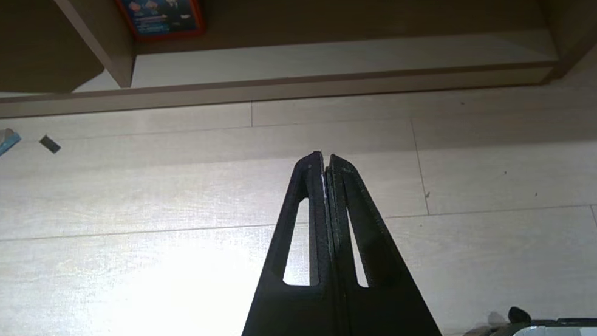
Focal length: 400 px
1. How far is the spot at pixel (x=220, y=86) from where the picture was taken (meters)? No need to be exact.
0.73m
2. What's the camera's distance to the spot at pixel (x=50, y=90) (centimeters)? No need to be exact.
72cm
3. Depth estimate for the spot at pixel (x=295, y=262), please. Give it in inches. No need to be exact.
25in
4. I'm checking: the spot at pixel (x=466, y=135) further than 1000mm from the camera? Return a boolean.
False
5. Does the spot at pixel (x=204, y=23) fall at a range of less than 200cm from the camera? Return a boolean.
True
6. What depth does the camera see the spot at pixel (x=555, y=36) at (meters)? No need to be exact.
0.73m
